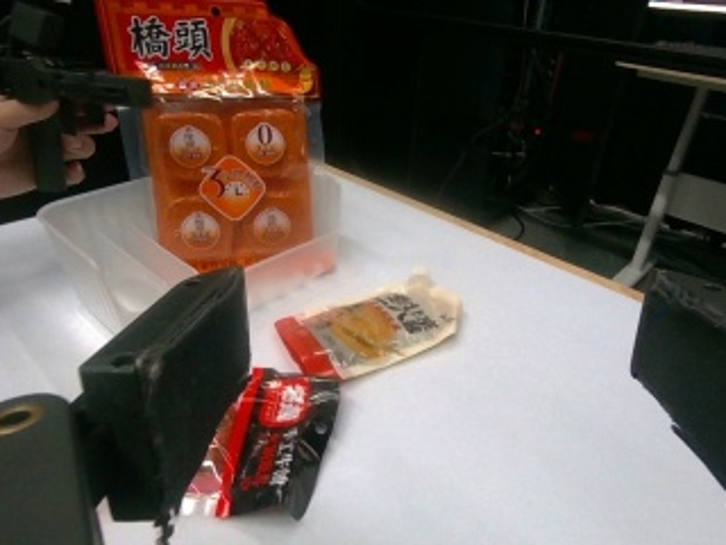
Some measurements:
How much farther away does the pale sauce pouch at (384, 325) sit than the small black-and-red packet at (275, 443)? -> 10.0 cm
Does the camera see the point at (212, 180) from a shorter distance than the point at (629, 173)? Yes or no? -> yes
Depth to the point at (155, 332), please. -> 7.3 cm
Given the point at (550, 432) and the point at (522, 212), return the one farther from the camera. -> the point at (522, 212)
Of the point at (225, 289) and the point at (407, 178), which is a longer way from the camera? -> the point at (407, 178)
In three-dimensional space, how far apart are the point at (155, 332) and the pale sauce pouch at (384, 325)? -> 35.0 cm
